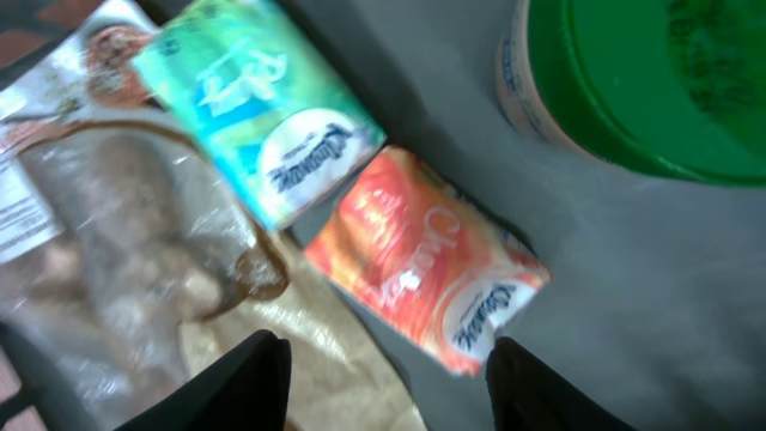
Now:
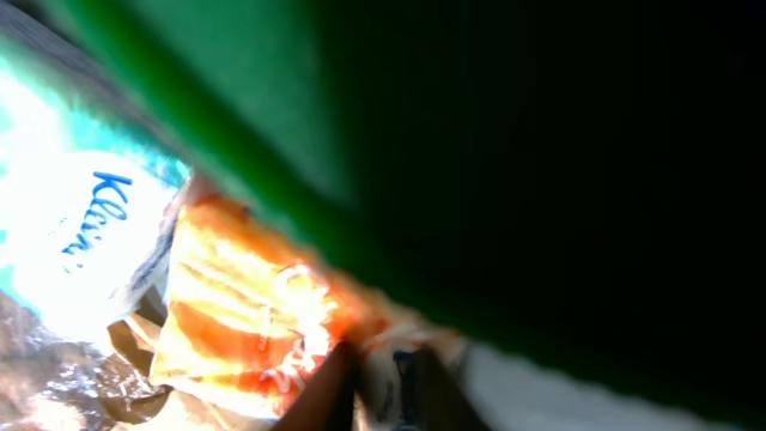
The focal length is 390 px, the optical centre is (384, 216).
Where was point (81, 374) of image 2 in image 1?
[222, 261]
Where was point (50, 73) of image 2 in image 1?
[309, 43]
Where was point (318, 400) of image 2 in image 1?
on the gripper
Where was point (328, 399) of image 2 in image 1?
on the gripper
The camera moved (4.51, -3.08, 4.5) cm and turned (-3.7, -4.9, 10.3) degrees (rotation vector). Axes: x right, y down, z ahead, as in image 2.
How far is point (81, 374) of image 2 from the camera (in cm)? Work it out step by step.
Match in image 1: (222, 261)
Lens distortion: small
Without the rotation = (222, 261) rotated by (3.7, 4.9, -10.3) degrees = (269, 259)
Shift in x = 269 − 81 = 188 px
Pixels from centre = 269 − 384 = -115 px
Depth = (focal length × move right − pixels from centre × move ahead) / shift = (390 × 4.51 − (-115) × 4.5) / 188 = (1758.9 − (-517.5)) / 188 = 2276.4 / 188 = 12.1 cm
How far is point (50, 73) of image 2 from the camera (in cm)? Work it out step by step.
Match in image 1: (309, 43)
Lens distortion: small
Without the rotation = (309, 43) rotated by (3.7, 4.9, -10.3) degrees = (309, 29)
Shift in x = 309 − 50 = 259 px
Pixels from centre = 309 − 384 = -75 px
Depth = (focal length × move right − pixels from centre × move ahead) / shift = (390 × 4.51 − (-75) × 4.5) / 259 = (1758.9 − (-337.5)) / 259 = 2096.4 / 259 = 8.1 cm
